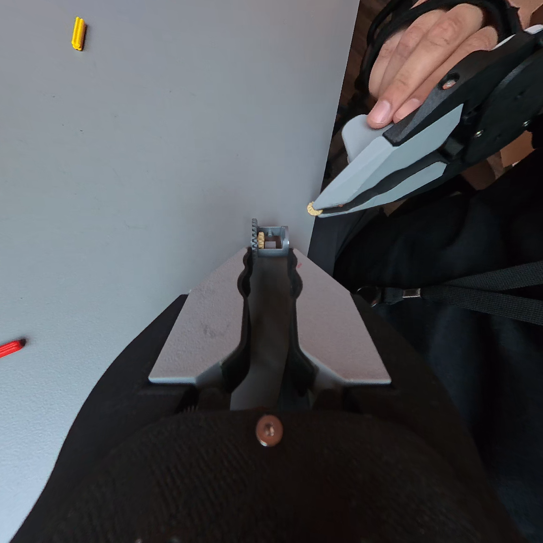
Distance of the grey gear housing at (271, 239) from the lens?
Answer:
15 centimetres
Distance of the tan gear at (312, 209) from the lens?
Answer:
19 centimetres
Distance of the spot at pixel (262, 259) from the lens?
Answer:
16 centimetres
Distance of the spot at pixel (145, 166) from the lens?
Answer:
14 centimetres
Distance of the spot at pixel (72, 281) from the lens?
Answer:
11 centimetres
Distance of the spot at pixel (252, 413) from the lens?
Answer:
5 centimetres
